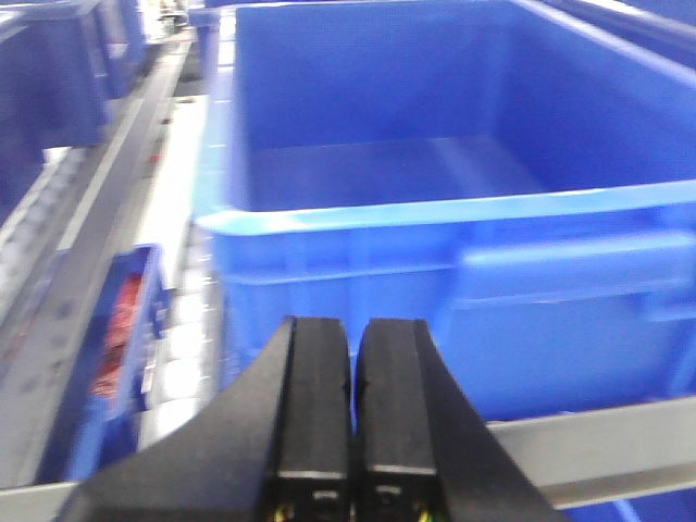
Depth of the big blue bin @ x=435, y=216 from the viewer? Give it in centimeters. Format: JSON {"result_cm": 21.6}
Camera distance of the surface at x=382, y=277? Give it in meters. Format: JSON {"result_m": 0.237}
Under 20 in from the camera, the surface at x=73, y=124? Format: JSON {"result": false}
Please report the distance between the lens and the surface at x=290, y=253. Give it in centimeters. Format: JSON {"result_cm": 22.4}
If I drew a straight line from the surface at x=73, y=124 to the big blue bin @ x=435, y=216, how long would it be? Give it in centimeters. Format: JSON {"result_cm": 56.3}
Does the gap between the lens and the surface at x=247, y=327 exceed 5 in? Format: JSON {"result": true}
